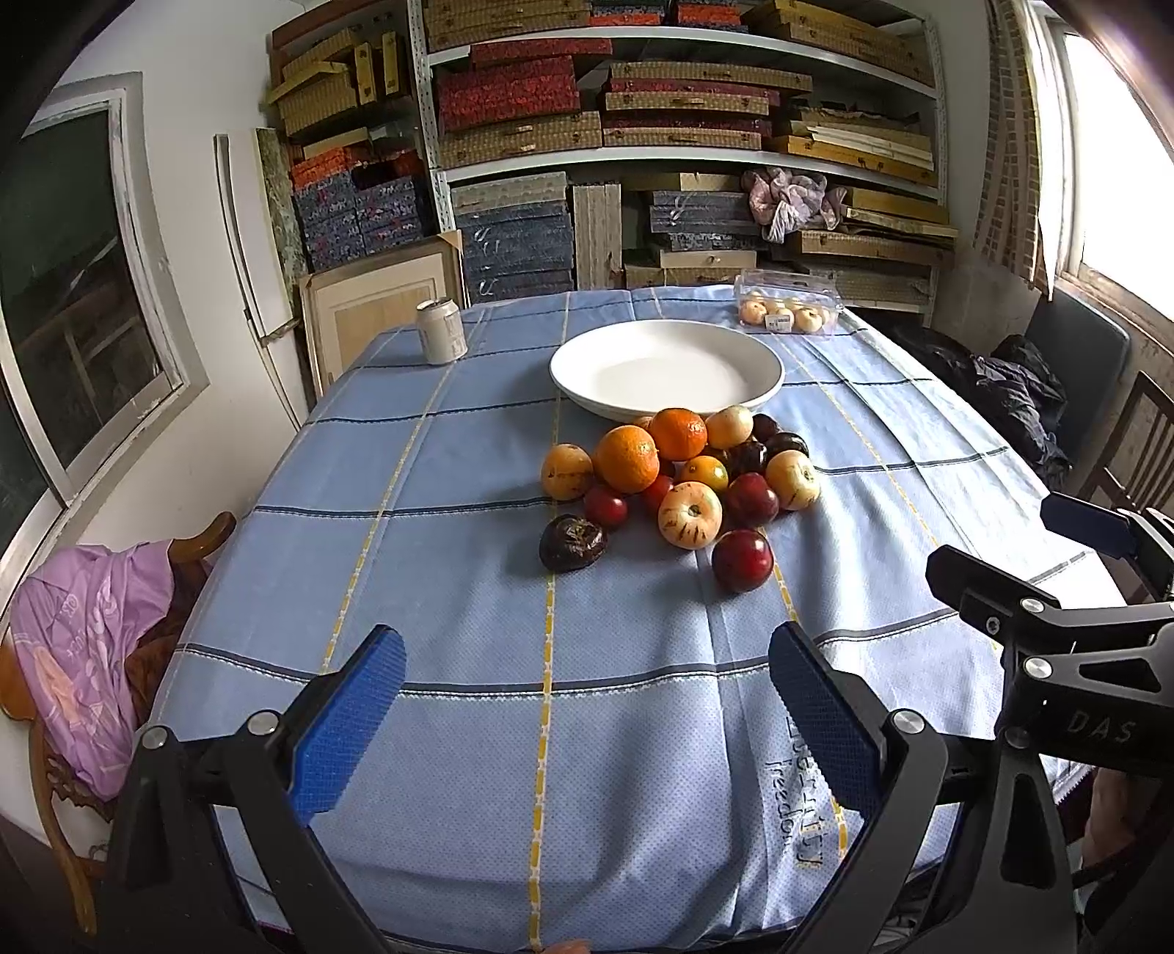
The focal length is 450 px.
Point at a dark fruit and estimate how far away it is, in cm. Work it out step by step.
Pixel: (572, 541)
Opposite edges: (542, 535), (598, 557)
Size in the image = √((598 - 542)² + (557 - 535)²) = 60 px
Actual size ≈ 4.1 cm
Depth = focal length · actual size / size in the image = 450 · 4.1 / 60 = 30.7 cm
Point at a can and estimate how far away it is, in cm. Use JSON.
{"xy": [438, 316], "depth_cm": 56.1}
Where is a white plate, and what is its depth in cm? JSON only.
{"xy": [621, 372], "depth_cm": 51.8}
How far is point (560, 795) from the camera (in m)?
0.194
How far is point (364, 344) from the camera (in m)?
1.409
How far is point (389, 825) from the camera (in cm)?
17.7
